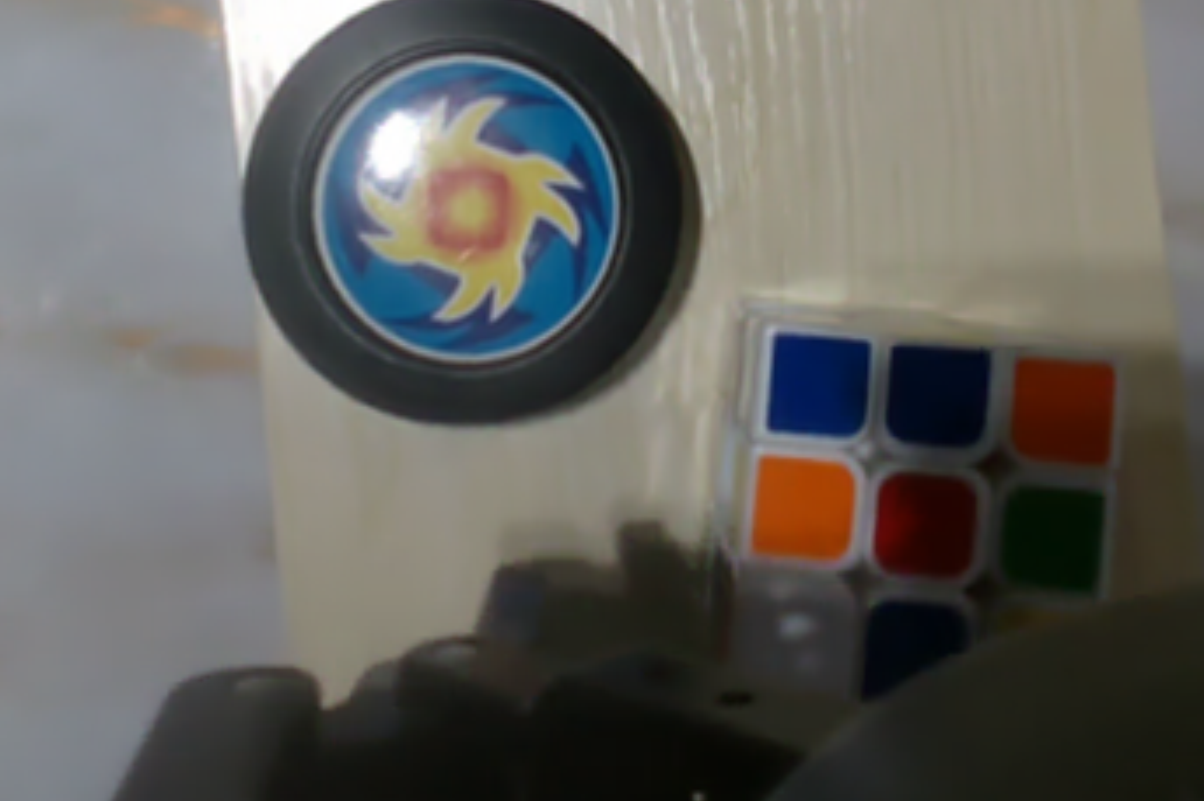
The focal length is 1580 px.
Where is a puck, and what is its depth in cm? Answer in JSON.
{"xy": [467, 169], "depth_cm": 25.9}
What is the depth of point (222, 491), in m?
0.42
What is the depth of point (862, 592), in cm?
23.8
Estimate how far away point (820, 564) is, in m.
0.24
